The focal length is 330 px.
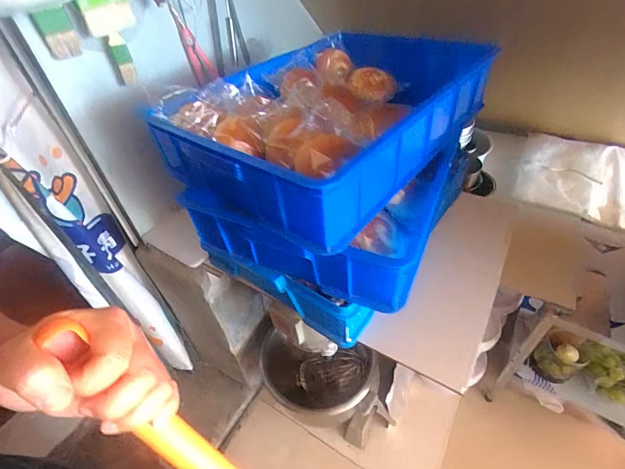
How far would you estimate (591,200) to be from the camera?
1.089 m

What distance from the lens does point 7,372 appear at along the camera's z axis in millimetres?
200

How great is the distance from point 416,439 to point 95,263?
113.9 centimetres

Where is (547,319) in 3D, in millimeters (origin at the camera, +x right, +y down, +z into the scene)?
(588, 211, 822)

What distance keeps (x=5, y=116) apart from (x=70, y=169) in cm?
16.8

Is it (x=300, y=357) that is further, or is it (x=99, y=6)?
(x=300, y=357)

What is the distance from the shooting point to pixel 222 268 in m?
0.725

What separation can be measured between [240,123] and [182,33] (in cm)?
42.8

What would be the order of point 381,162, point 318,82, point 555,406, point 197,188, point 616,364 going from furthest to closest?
point 555,406 → point 616,364 → point 318,82 → point 197,188 → point 381,162

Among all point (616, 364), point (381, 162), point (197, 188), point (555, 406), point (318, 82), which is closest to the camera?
point (381, 162)

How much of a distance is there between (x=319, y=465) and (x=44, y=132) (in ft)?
4.219

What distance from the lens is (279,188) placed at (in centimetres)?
40.4

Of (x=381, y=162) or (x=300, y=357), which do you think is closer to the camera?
(x=381, y=162)

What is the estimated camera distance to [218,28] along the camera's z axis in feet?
2.791

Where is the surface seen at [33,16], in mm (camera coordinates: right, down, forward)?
(-470, -367, 554)

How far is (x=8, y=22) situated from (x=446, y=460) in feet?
5.190

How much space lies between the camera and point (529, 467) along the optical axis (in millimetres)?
1101

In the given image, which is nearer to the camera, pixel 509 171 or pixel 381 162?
pixel 381 162

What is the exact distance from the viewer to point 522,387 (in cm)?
113.5

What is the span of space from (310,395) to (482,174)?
939 millimetres

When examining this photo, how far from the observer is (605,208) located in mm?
1081

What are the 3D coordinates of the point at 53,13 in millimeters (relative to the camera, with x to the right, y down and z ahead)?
(-452, -385, 573)

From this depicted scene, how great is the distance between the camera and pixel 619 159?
48.63 inches
